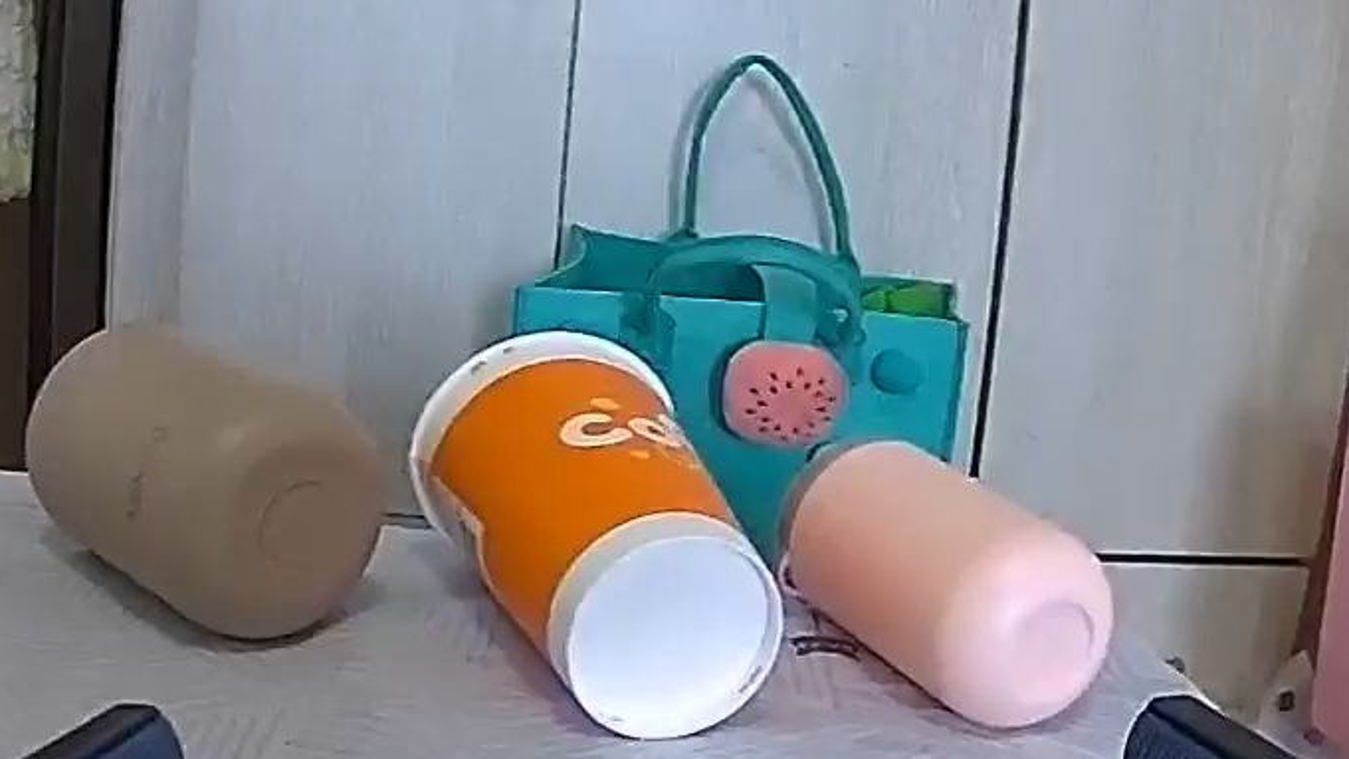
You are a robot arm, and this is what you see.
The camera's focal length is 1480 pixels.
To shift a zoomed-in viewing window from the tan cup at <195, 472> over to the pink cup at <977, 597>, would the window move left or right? right
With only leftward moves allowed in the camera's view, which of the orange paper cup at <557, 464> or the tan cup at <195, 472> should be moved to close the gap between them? the orange paper cup
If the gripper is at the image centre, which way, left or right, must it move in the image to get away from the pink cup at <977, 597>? left
